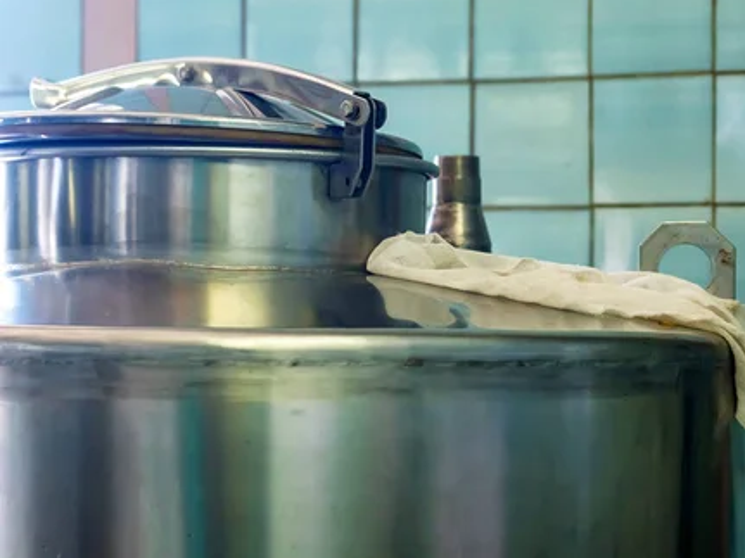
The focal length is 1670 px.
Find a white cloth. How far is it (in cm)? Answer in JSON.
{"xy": [597, 303], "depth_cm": 133.8}
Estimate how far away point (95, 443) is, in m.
1.200
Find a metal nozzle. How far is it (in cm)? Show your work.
Location: (460, 204)
Endpoints: (453, 156), (467, 249)
Size in pixels = √((467 − 453)² + (249 − 156)²) = 94 px
True size ≈ 9.1 cm
Depth = focal length × true size / size in pixels = 1670 × 9.1 / 94 = 161.7 cm
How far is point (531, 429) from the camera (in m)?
1.229
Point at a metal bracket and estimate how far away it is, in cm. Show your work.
Location: (363, 159)
Endpoints: (346, 197), (365, 92)
Size in pixels = √((365 − 346)² + (197 − 92)²) = 107 px
True size ≈ 8.9 cm
Depth = focal length × true size / size in pixels = 1670 × 8.9 / 107 = 138.9 cm
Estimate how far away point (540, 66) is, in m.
2.090
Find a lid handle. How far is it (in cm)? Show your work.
Location: (254, 82)
Endpoints: (37, 78), (379, 126)
Size in pixels = √((379 − 37)² + (126 − 78)²) = 345 px
True size ≈ 29.6 cm
Depth = focal length × true size / size in pixels = 1670 × 29.6 / 345 = 143.3 cm
